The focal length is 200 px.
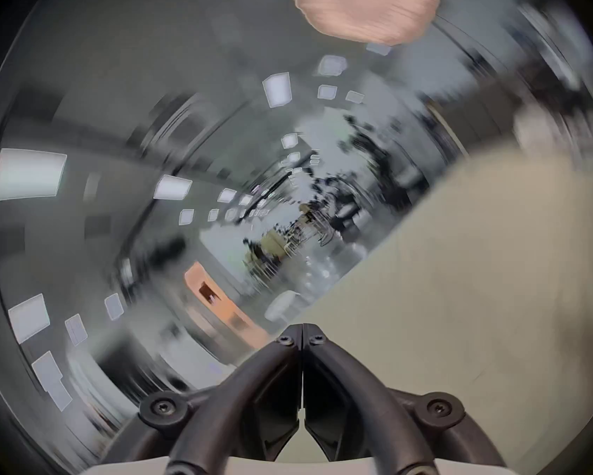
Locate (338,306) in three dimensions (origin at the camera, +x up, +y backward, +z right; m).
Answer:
(-0.268, -0.738, 0.165)

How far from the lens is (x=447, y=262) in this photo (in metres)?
0.41

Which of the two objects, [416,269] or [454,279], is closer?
[454,279]

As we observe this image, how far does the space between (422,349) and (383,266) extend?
40.4 cm

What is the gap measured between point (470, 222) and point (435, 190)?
0.35m

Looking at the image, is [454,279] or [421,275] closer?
[454,279]

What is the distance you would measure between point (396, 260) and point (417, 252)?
0.291ft

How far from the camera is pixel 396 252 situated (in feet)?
2.19

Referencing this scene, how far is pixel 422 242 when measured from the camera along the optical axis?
562 mm

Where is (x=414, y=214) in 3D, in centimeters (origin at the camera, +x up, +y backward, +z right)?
(9.6, -74.2, 49.8)

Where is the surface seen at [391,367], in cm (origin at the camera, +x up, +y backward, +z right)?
(-27.6, -33.0, 19.9)

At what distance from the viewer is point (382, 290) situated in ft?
1.89

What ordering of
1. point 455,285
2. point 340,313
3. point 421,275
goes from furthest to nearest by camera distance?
point 340,313 > point 421,275 > point 455,285

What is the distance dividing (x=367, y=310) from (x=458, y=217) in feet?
1.33

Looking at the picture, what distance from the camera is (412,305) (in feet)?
1.38

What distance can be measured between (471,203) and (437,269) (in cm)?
25.9

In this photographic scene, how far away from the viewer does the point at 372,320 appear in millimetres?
508

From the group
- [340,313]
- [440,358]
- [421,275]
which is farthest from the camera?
[340,313]

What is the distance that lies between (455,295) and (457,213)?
311 mm

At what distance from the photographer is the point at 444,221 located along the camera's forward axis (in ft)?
1.73

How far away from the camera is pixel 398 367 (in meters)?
0.32

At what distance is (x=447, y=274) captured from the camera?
0.38m

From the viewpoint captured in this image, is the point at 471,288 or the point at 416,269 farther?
the point at 416,269
